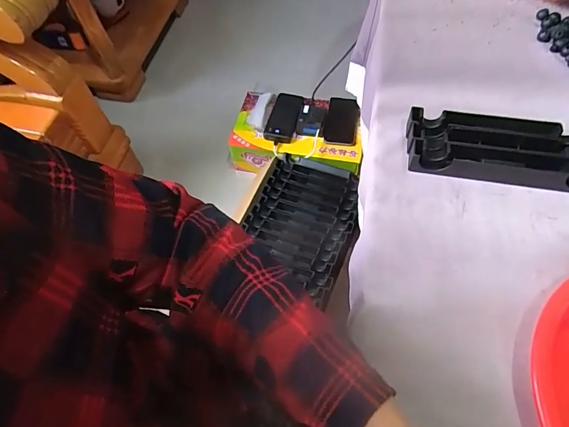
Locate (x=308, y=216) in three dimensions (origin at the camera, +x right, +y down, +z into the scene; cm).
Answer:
(5.0, 0.7, 79.3)

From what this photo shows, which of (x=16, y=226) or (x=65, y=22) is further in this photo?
(x=65, y=22)

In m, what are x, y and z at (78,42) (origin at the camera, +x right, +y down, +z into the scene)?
(-0.668, -0.553, 1.256)

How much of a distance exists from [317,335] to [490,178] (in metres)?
0.301

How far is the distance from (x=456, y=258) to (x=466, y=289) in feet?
0.109

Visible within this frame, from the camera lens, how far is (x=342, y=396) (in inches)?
8.68

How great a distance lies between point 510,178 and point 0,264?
0.456m

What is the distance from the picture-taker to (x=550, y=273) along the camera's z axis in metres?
0.372

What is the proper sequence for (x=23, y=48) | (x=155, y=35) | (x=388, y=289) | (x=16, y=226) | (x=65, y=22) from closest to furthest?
(x=16, y=226), (x=388, y=289), (x=23, y=48), (x=65, y=22), (x=155, y=35)

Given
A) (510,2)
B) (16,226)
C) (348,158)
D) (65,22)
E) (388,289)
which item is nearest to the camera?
(16,226)

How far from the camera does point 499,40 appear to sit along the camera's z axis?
56.5 centimetres

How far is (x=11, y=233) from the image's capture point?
6.97 inches

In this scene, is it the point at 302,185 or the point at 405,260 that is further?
the point at 302,185

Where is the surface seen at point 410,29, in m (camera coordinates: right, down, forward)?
(0.200, -0.292, 0.614)

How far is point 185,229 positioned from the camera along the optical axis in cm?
29.6

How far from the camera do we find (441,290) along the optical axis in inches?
14.59

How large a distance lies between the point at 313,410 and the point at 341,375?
29 mm

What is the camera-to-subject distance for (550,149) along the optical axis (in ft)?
1.386

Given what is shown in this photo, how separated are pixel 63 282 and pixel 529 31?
681mm

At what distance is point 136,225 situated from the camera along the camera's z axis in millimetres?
259

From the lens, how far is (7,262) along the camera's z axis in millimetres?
175

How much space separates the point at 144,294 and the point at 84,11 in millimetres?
1007

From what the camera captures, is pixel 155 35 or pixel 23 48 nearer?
pixel 23 48
